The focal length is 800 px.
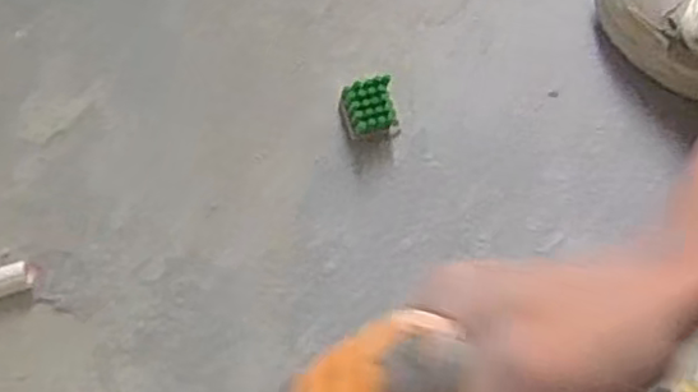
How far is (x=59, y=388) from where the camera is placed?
1.978 ft

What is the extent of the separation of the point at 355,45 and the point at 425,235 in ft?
0.532

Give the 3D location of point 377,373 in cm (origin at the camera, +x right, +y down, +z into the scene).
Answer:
(1.0, 6.2, 29.5)

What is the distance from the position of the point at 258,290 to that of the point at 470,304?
333 mm

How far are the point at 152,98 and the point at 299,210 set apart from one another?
14.7 cm

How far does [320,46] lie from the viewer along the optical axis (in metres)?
0.642

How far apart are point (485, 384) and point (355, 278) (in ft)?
1.081

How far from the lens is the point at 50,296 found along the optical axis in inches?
24.13

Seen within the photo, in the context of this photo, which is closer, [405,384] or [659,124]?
[405,384]

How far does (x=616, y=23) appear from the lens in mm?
613

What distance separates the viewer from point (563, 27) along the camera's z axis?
0.637m

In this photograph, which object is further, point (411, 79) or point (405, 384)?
point (411, 79)

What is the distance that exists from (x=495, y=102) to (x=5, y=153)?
383mm

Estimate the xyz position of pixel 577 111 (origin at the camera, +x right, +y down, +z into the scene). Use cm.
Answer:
(18.1, -6.7, 62.5)

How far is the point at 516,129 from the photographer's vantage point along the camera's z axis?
62.9 centimetres

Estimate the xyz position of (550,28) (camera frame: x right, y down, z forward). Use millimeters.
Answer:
(164, -136, 638)

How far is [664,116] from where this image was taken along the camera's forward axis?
24.19 inches

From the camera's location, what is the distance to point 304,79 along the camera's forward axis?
25.27 inches

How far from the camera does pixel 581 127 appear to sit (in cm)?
62.5

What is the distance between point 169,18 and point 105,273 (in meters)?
0.208

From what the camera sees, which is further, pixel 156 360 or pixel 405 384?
pixel 156 360
